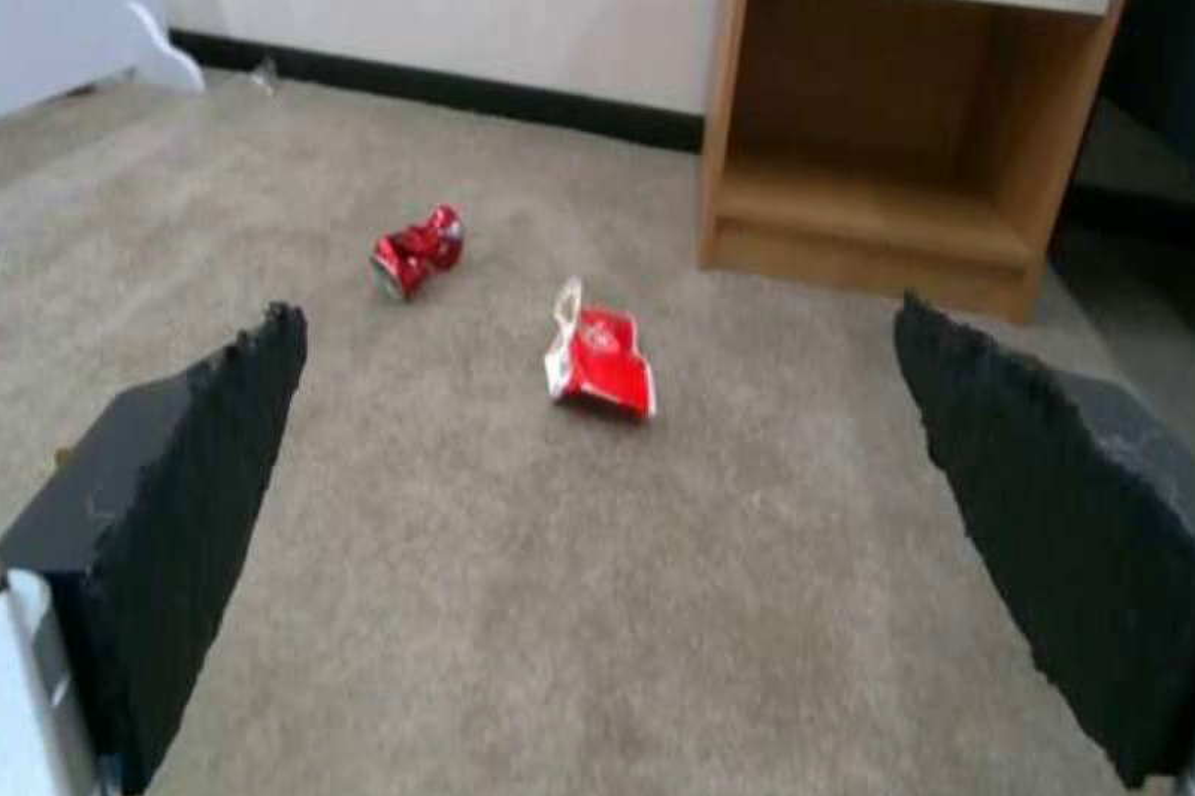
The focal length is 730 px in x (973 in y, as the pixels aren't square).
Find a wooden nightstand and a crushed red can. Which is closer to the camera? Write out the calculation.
Wooden nightstand: pixel (934, 97), depth ≈ 108.9 cm
Crushed red can: pixel (416, 248), depth ≈ 83.2 cm
Comparison: 83.2 < 108.9
Answer: crushed red can
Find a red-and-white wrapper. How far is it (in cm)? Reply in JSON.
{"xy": [598, 360], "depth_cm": 69.6}
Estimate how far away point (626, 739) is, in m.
0.461
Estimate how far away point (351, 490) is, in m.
0.606
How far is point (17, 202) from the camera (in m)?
0.944
